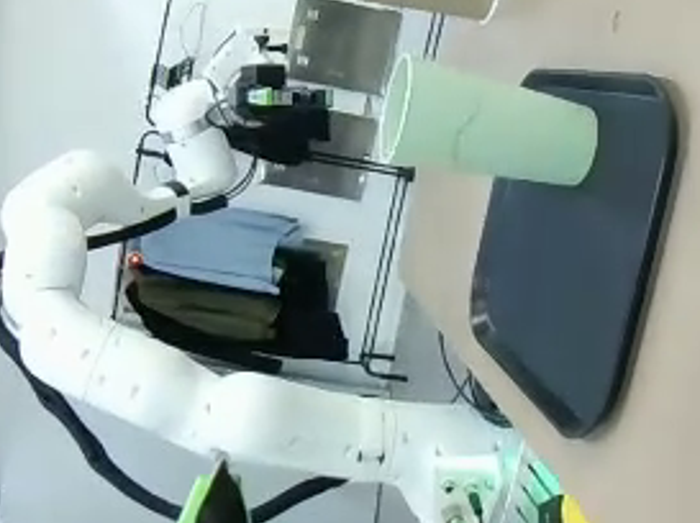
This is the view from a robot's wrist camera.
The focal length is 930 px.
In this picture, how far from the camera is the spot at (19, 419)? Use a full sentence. From the viewpoint of this photo, the spot at (19, 419) is 4.561 metres away.
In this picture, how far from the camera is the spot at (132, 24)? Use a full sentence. From the viewpoint of this photo, the spot at (132, 24) is 4.302 metres away.
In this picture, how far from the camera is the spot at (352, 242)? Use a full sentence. From the viewpoint of this photo, the spot at (352, 242) is 4.665 metres away.
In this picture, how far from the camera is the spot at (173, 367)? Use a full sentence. From the viewpoint of this photo, the spot at (173, 367) is 1.120 metres away.
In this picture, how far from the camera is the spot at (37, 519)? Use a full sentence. From the viewpoint of this photo, the spot at (37, 519) is 4.633 metres away.
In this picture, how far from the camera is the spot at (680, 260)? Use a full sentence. From the viewpoint of this photo, the spot at (680, 260) is 0.553 metres away.
